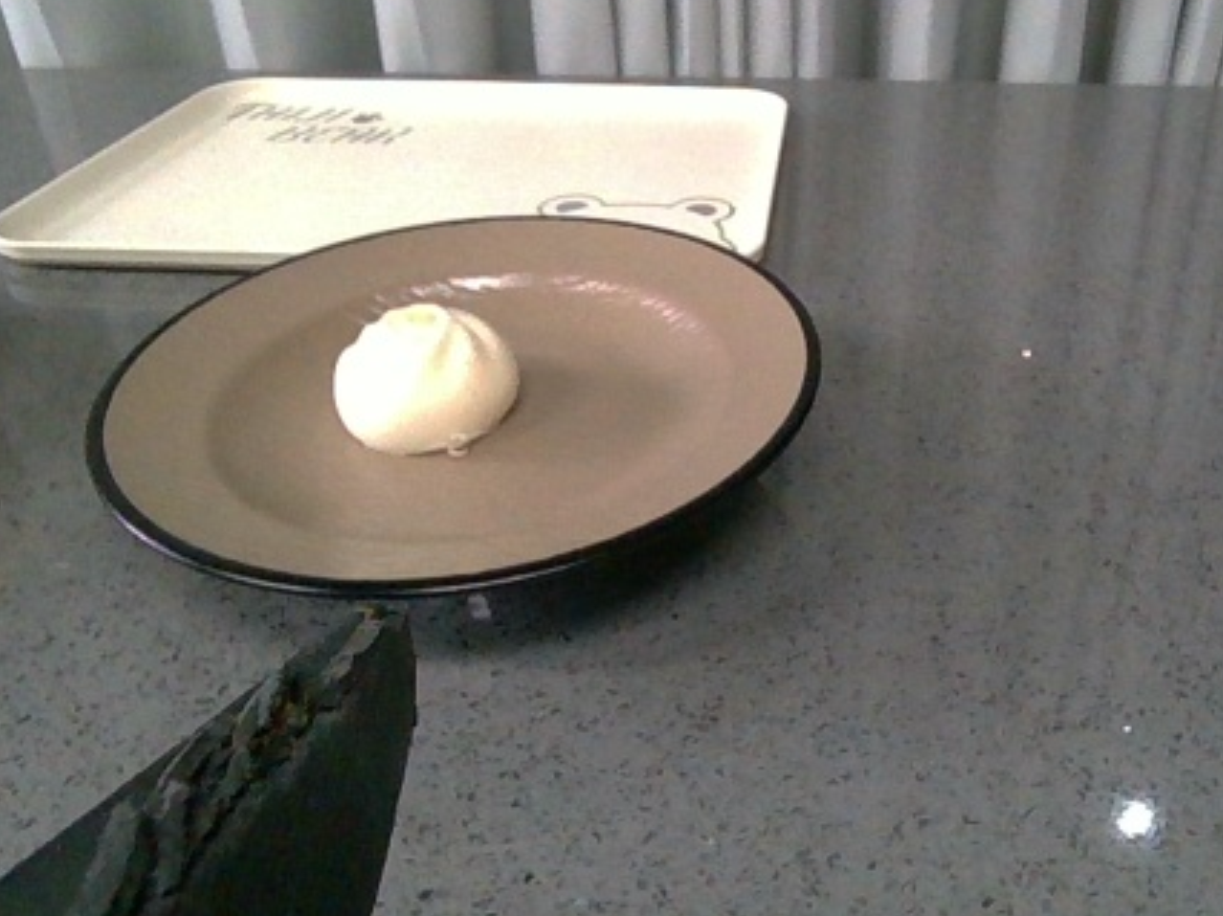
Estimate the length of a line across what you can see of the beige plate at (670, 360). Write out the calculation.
Real span ≈ 21.5 cm
Edge pixels: (95, 477), (813, 334)
Span in the image = √((813 − 95)² + (477 − 334)²) = 732 px
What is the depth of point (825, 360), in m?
0.465
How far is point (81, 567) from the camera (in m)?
0.352
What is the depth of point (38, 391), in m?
0.443
